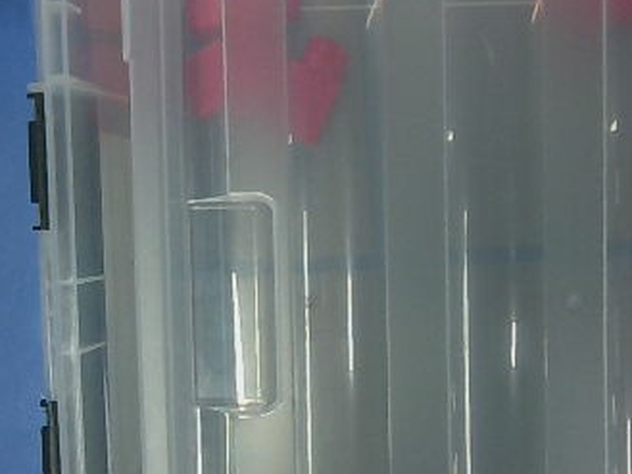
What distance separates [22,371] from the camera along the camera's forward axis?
1.720 ft

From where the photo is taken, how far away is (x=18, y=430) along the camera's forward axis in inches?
20.71

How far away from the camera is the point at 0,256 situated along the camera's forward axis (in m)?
0.522

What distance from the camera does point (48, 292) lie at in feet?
1.147

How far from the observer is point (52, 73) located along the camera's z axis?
1.139ft

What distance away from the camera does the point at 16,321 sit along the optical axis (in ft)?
1.717

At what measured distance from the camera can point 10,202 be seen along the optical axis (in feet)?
1.712

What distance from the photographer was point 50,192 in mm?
347
